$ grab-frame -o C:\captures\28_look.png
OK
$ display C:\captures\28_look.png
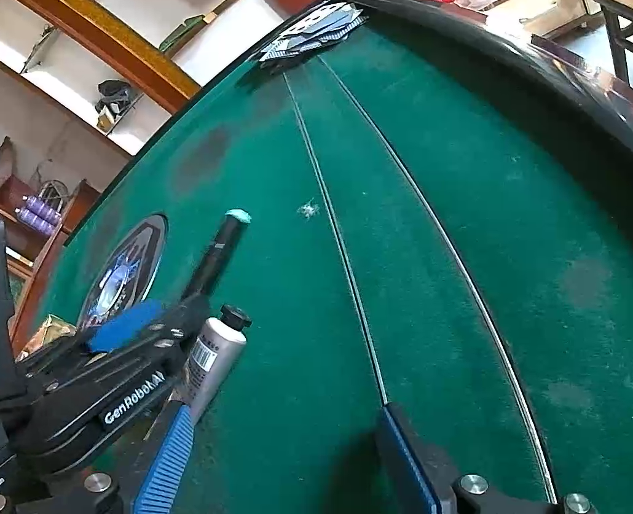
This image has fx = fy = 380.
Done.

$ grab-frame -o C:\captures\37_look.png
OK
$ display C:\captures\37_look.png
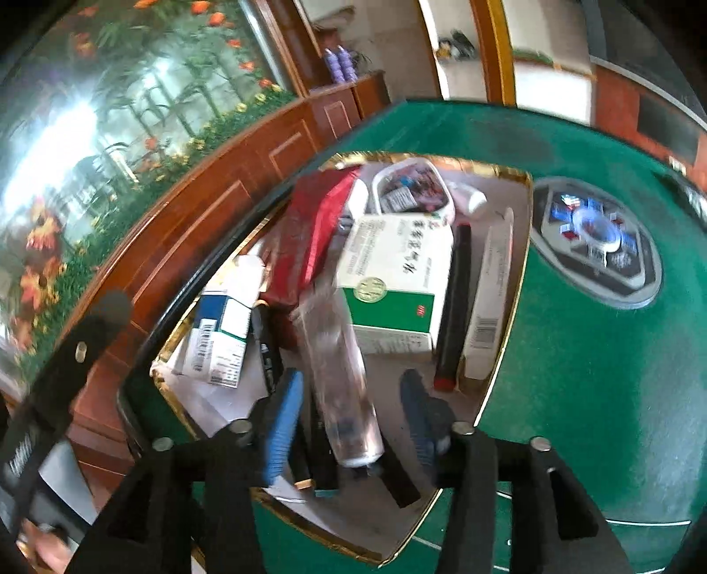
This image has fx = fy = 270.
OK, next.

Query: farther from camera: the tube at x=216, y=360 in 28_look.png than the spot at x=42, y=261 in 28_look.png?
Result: No
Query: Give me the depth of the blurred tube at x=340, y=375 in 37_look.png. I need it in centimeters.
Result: 12.8cm
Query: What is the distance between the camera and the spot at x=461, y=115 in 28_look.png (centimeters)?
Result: 19.0cm
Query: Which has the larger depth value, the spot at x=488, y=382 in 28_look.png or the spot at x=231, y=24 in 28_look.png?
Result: The spot at x=231, y=24 in 28_look.png
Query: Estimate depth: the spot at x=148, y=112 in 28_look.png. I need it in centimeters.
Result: 147.0cm
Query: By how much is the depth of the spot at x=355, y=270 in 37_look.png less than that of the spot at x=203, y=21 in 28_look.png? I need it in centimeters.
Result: 114.1cm
